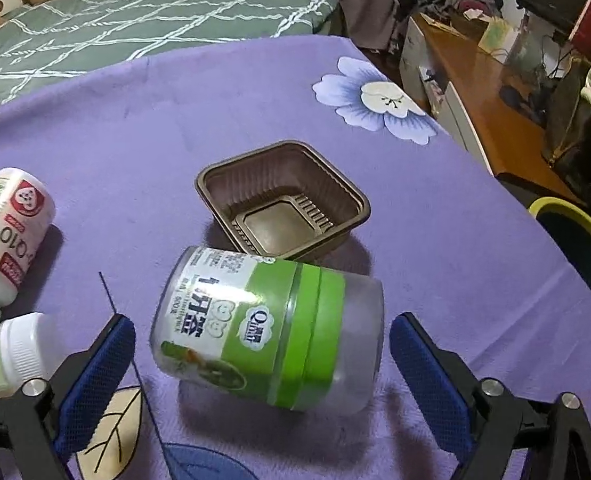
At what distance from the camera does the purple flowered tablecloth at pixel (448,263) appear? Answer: 175 mm
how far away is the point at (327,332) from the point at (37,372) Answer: 100 mm
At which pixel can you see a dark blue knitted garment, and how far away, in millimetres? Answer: I don't see a dark blue knitted garment.
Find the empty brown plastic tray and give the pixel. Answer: (288,221)
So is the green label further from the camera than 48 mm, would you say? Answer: yes
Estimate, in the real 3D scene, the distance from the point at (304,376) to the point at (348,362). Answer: 14 mm
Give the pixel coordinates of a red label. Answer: (0,237)
